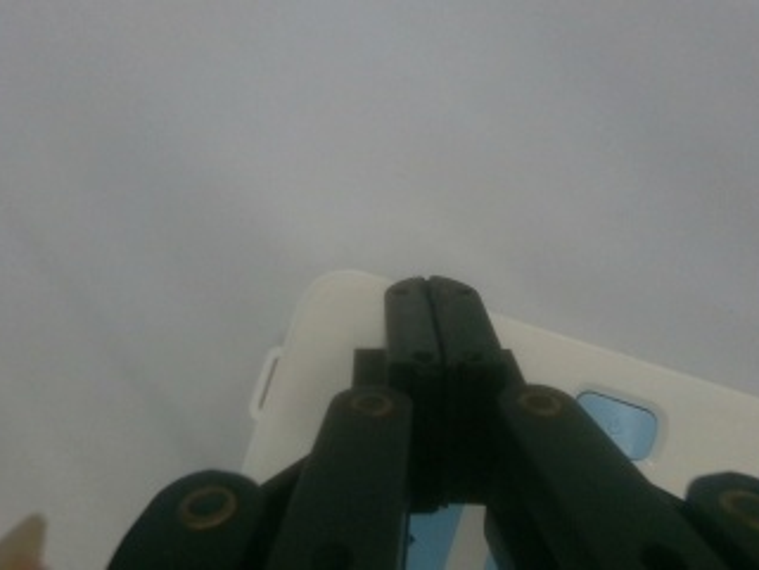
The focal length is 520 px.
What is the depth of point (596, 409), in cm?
11.2
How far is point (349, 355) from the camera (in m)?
0.119
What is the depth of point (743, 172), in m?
0.143
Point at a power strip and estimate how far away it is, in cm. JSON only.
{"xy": [693, 428], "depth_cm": 11.0}
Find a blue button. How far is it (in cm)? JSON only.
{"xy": [627, 421], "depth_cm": 11.1}
